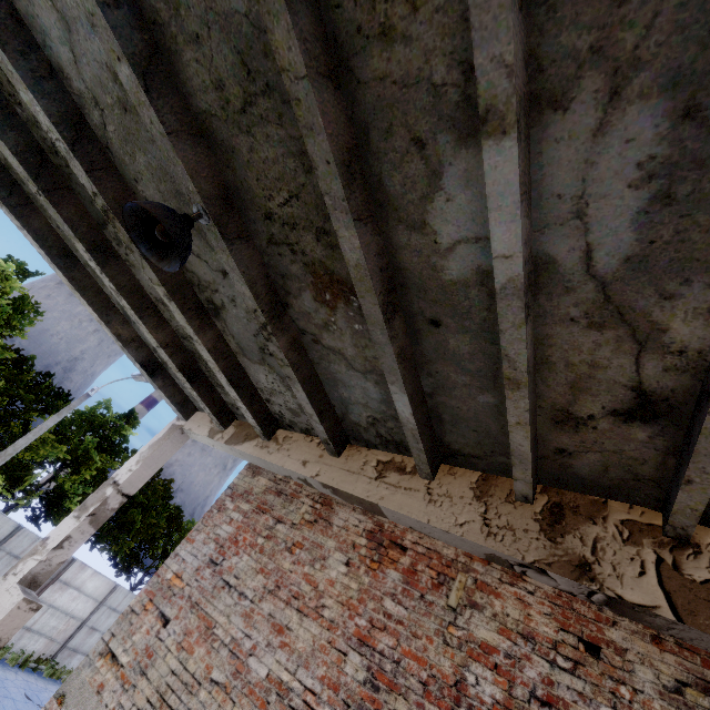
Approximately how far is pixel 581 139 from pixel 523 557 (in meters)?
3.18

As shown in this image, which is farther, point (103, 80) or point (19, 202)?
point (19, 202)

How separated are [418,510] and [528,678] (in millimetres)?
1568

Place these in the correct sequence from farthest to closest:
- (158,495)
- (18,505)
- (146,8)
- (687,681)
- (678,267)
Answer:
(158,495) > (18,505) > (687,681) > (146,8) > (678,267)

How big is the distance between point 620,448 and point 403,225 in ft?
8.26

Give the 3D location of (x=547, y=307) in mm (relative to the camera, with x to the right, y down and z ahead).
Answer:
(1311, -321, 2418)

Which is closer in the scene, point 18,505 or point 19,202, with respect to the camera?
point 19,202

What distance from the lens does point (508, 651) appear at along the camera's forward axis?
3.23 meters

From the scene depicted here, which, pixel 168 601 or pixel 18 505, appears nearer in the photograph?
pixel 168 601

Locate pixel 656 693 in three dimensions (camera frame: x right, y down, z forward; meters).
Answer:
(2.36, 2.66, 2.78)

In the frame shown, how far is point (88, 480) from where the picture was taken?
19891mm

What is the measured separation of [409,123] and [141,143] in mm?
2425

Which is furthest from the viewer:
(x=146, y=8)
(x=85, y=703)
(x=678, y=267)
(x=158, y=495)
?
(x=158, y=495)

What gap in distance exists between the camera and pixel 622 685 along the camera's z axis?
2869 mm

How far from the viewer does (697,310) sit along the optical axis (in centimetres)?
204

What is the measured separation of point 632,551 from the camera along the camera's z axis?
114 inches

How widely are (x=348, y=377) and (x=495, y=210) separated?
2391mm

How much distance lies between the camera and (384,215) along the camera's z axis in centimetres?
251

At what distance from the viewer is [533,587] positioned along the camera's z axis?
3553 mm

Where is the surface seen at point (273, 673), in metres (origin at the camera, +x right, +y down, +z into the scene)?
(-0.84, 3.28, 3.65)

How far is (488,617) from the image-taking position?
137 inches

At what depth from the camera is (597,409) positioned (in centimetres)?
277

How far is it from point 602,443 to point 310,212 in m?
3.04
